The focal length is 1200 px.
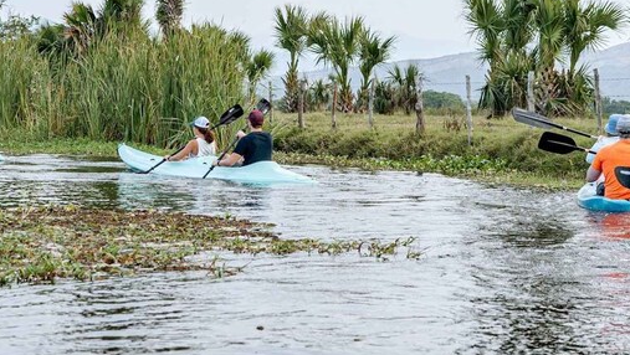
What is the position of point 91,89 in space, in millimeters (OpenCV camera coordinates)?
(-5542, -2178, 30086)

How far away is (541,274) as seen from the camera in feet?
30.7

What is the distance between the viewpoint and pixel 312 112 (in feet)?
135

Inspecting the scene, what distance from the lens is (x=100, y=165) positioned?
921 inches

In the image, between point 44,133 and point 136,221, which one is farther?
point 44,133

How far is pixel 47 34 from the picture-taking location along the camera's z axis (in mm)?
42538

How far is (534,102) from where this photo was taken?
1140 inches

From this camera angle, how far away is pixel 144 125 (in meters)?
28.3

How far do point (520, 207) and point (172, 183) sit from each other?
6394 millimetres

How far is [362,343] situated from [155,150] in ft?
67.2

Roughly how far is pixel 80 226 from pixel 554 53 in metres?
19.8

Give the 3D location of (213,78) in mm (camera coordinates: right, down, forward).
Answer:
(-2214, -2154, 26262)

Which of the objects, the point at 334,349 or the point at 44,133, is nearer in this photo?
the point at 334,349

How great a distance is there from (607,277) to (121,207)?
23.3ft

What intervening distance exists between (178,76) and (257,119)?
26.8ft

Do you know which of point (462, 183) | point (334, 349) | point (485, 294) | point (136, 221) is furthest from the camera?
point (462, 183)

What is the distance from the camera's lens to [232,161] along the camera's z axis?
19158mm

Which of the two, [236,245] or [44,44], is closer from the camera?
[236,245]

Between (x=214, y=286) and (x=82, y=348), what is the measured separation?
2.20m

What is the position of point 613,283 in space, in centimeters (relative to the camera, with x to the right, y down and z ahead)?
(224, 80, 892)

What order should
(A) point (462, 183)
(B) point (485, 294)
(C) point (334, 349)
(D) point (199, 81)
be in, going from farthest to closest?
(D) point (199, 81) > (A) point (462, 183) > (B) point (485, 294) > (C) point (334, 349)

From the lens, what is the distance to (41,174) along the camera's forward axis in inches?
811

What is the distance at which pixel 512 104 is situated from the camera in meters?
31.3
